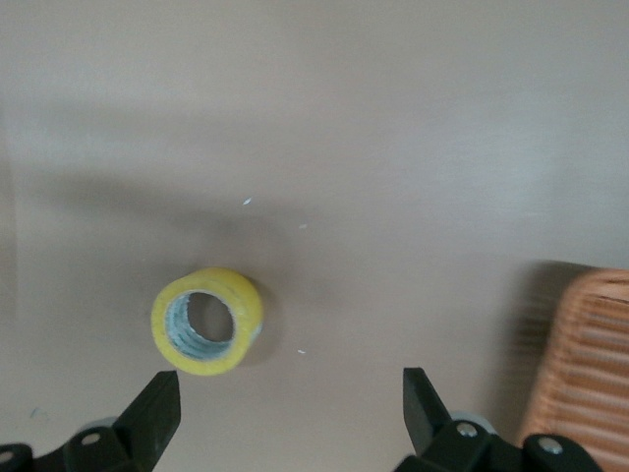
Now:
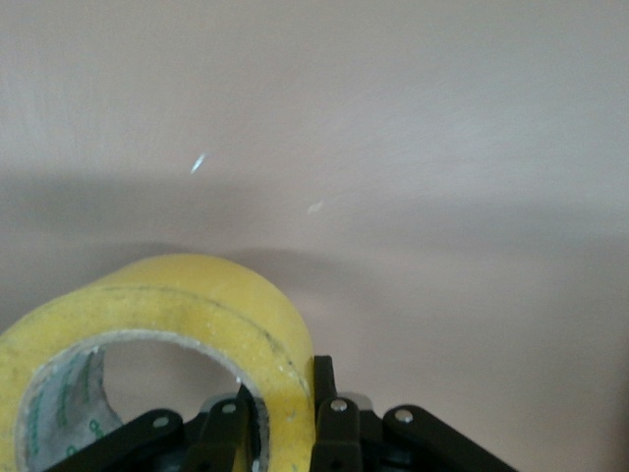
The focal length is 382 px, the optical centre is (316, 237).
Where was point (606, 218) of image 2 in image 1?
[474, 239]
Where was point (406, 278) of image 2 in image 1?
[351, 265]
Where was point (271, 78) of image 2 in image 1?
[283, 159]
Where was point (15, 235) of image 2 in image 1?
[164, 228]
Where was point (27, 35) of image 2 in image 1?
[178, 140]
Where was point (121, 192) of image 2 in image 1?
[211, 211]
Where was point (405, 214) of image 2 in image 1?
[350, 230]
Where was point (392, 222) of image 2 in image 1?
[343, 234]
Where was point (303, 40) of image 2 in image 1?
[299, 141]
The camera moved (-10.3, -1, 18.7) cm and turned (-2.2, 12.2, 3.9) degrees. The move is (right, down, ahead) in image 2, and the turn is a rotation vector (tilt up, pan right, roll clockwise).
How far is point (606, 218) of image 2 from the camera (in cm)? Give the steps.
Match in image 1: (474, 239)
Lens distortion: small
Corrected for the turn = (474, 239) rotated by (2.2, -12.2, -3.9) degrees = (385, 217)
Shift in x = 385 - 606 = -221 px
Pixels from centre = 385 - 316 = 69 px
Depth = (focal length · move right - pixels from centre · move ahead) / shift = (382 · (-10.3) - 69 · 18.7) / (-221) = (-3934.6 - 1290.3) / (-221) = -5224.9 / (-221) = 23.6 cm
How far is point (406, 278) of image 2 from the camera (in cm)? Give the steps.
Match in image 1: (351, 265)
Lens distortion: small
Corrected for the turn = (351, 265) rotated by (2.2, -12.2, -3.9) degrees = (271, 251)
Shift in x = 271 - 406 = -135 px
Pixels from centre = 271 - 316 = -45 px
Depth = (focal length · move right - pixels from centre · move ahead) / shift = (382 · (-10.3) - (-45) · 18.7) / (-135) = (-3934.6 - (-841.5)) / (-135) = -3093.1 / (-135) = 22.9 cm
